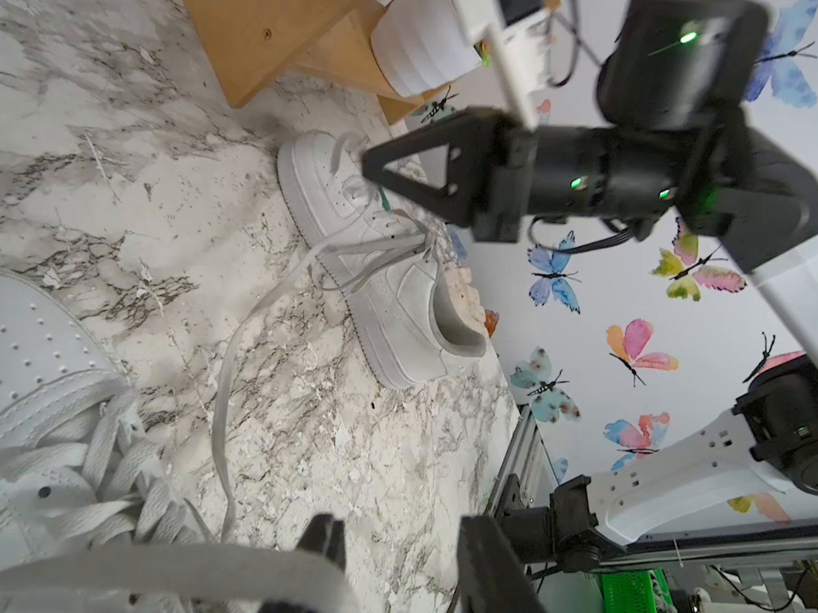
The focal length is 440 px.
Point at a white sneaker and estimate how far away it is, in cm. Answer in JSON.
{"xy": [379, 262], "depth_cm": 43.2}
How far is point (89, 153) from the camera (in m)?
0.291
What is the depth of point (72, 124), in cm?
28.8
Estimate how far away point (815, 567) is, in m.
0.717
